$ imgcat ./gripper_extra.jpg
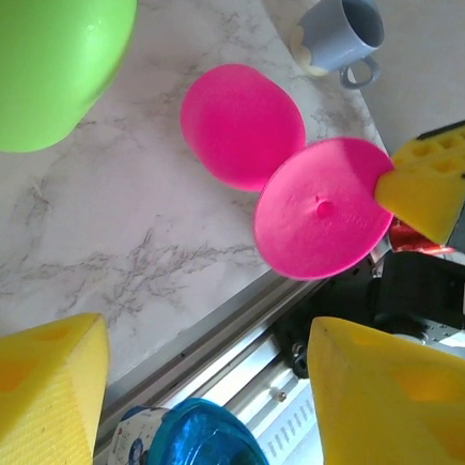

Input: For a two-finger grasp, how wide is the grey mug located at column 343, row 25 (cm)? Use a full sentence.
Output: From the image, the width of the grey mug located at column 343, row 25 is estimated at 11.3 centimeters.
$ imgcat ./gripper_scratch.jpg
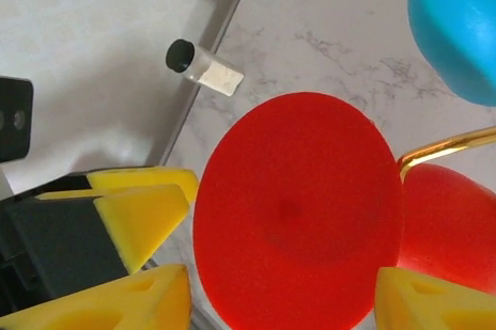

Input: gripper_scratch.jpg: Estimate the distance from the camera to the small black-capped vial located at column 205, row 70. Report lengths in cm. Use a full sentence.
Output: The camera is separated from the small black-capped vial located at column 205, row 70 by 55.6 centimeters.
